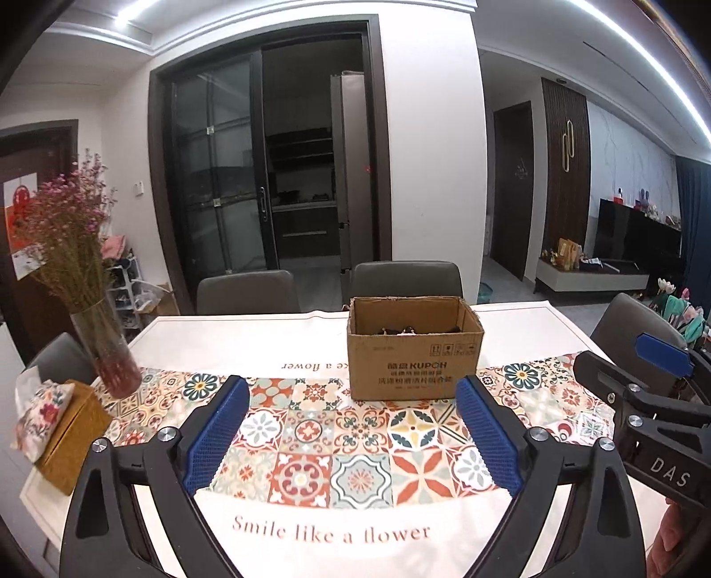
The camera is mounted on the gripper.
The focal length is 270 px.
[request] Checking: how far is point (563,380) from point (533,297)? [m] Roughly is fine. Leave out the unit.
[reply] 2.4
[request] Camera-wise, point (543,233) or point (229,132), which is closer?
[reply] point (229,132)
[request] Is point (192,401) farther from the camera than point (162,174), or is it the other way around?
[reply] point (162,174)
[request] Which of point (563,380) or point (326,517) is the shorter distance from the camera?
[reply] point (326,517)
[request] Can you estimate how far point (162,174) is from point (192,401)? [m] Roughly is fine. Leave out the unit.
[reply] 1.7
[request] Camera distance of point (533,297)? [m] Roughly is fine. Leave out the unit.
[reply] 2.4
